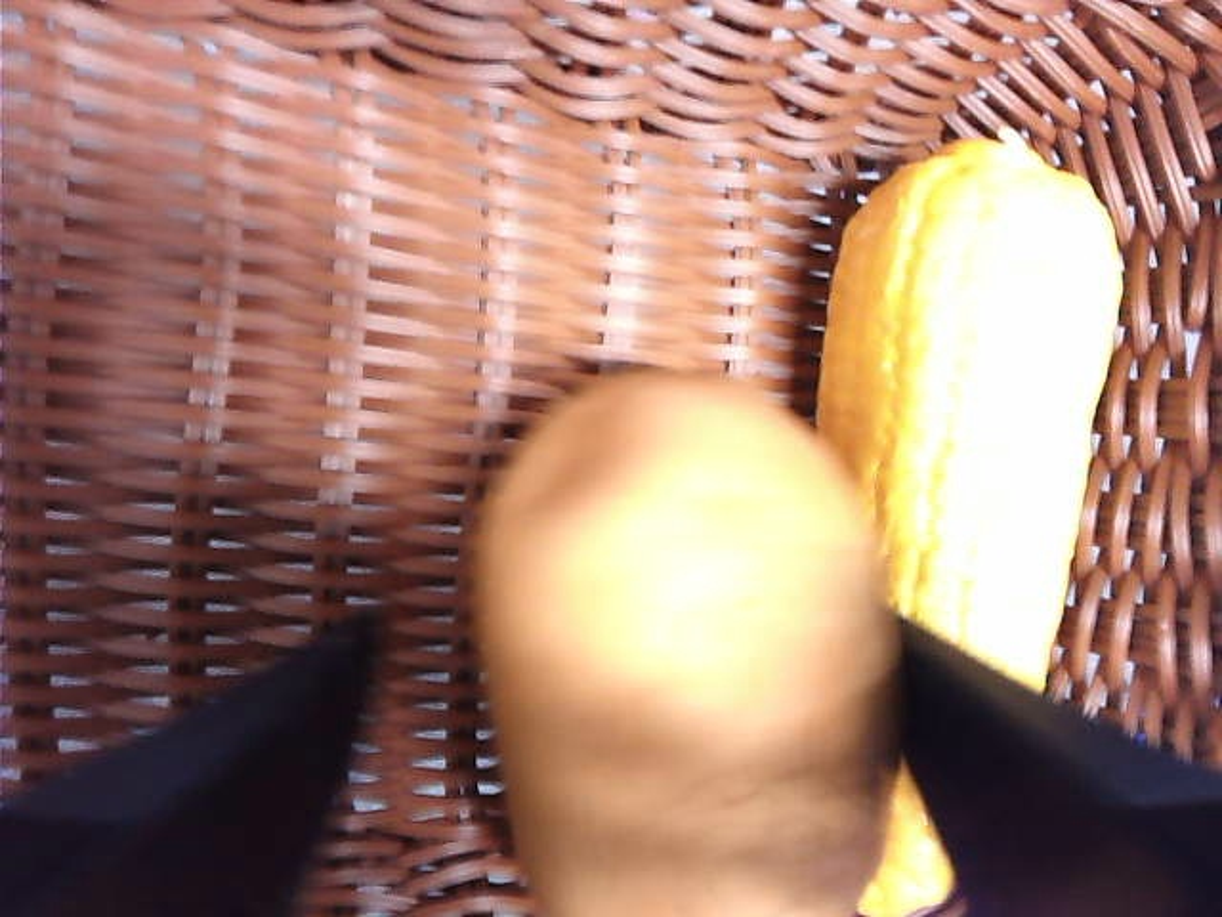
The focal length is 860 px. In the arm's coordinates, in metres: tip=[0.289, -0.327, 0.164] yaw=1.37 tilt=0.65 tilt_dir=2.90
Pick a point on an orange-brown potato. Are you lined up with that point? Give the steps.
Orange-brown potato: at (688, 652)
Where the gripper would land, going straight down: (624, 635)
Offset right in the image ≈ 0.005 m
Offset up in the image ≈ -0.006 m
Image right, in the arm's axes = (cos(yaw), sin(yaw)) = (cos(1.37), sin(1.37)) = (0.199, 0.980)
Image up, in the arm's axes = (-sin(yaw), cos(yaw)) = (-0.980, 0.199)
Move = offset right · image right + offset up · image up = 0.005 · (0.199, 0.980) + (-0.006) · (-0.980, 0.199) = (0.007, 0.004) m
Goal = tip + move = (0.289, -0.327) + (0.007, 0.004) = (0.296, -0.323) m
Distance to move = √(0.007² + 0.004²) = 0.008 m
Lined up (within 0.02 m)? 0.008 < 0.02, so yes
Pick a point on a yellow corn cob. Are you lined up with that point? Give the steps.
Yellow corn cob: at (984, 383)
Where the gripper would land, going straight down: (624, 635)
Offset right in the image ≈ 0.050 m
Offset up in the image ≈ 0.033 m
Image right, in the arm's axes = (cos(yaw), sin(yaw)) = (cos(1.37), sin(1.37)) = (0.199, 0.980)
Image up, in the arm's axes = (-sin(yaw), cos(yaw)) = (-0.980, 0.199)
Move = offset right · image right + offset up · image up = 0.050 · (0.199, 0.980) + 0.033 · (-0.980, 0.199) = (-0.022, 0.056) m
Goal = tip + move = (0.289, -0.327) + (-0.022, 0.056) = (0.267, -0.271) m
Distance to move = √((-0.022)² + 0.056²) = 0.060 m
Lined up (within 0.02 m)? 0.060 ≥ 0.02, so no
